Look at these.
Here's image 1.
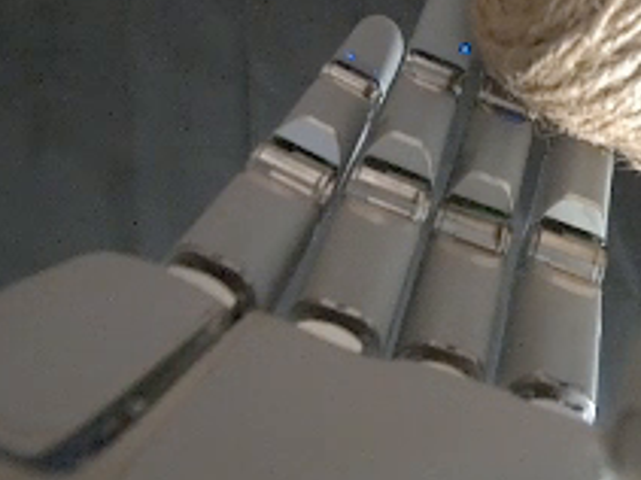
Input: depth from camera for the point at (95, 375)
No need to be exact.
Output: About 7 cm.
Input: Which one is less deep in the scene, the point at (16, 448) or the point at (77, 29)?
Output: The point at (16, 448).
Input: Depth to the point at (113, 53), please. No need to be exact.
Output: About 55 cm.
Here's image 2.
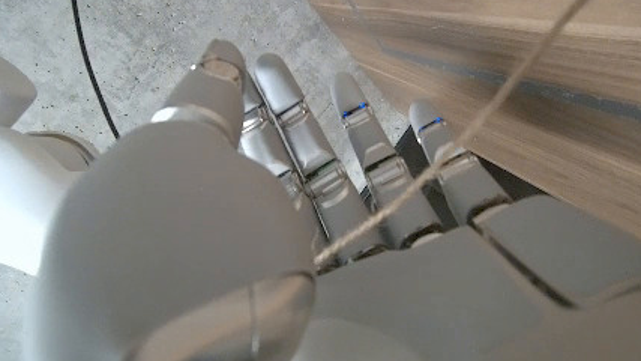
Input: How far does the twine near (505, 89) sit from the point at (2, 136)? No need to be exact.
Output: About 42 cm.
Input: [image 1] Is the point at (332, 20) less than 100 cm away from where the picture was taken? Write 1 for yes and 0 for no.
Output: 1
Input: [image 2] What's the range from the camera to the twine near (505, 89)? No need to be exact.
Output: About 36 cm.
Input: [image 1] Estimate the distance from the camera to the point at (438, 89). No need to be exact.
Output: About 12 cm.
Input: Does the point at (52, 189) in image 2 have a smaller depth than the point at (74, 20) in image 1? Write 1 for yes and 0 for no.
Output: 1
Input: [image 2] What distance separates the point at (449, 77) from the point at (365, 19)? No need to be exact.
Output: About 17 cm.
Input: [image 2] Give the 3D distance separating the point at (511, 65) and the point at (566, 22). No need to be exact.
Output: About 10 cm.
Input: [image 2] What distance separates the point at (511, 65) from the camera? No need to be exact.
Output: About 33 cm.
